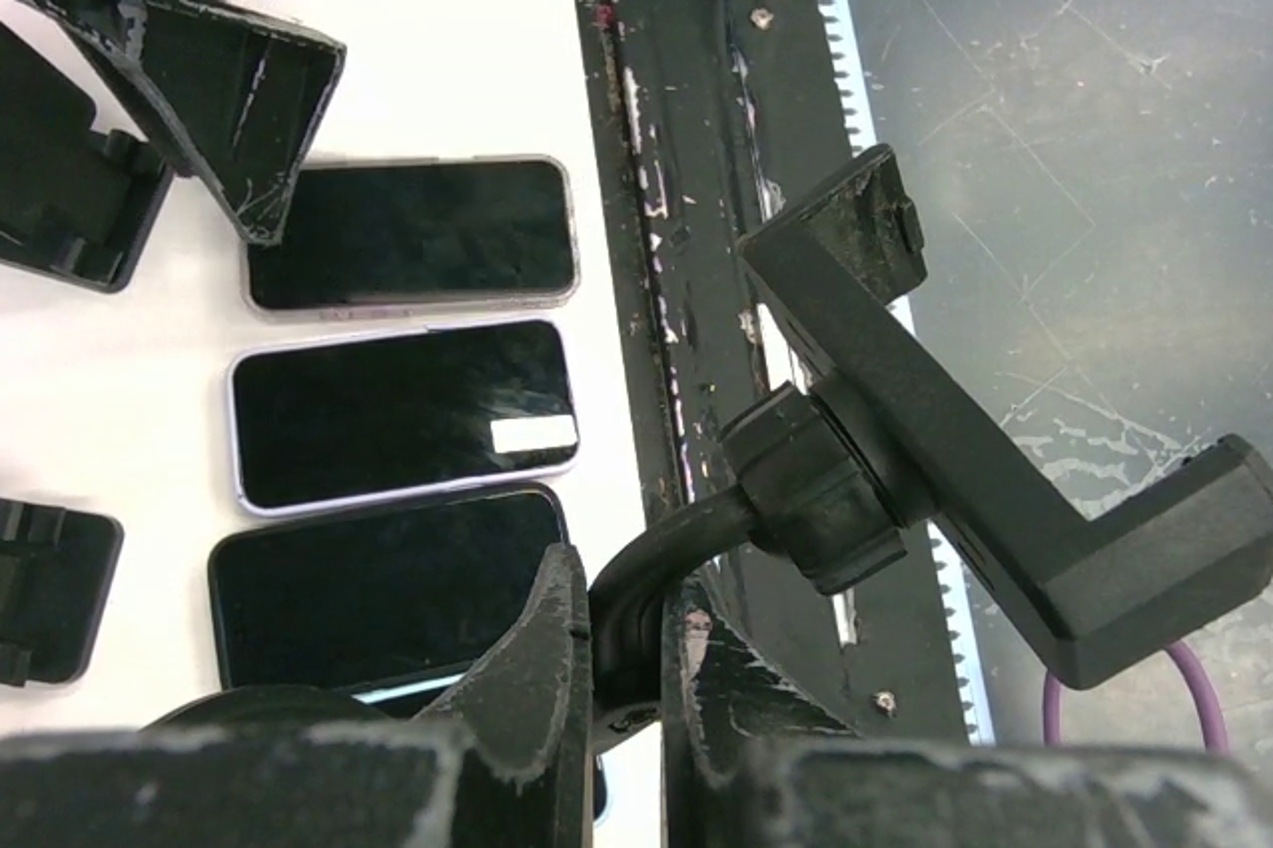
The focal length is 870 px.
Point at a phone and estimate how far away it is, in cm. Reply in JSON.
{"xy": [392, 416], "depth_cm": 38.0}
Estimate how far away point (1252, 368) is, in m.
0.457
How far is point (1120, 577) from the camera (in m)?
0.101
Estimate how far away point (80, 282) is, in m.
0.372
